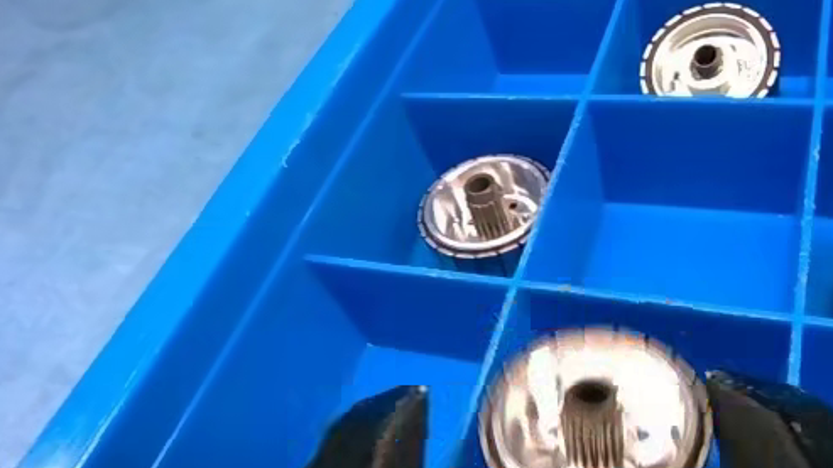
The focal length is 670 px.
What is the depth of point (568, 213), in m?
0.17
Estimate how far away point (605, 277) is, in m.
0.18
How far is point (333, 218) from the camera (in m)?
0.16
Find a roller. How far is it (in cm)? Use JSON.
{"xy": [593, 426], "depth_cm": 11.1}
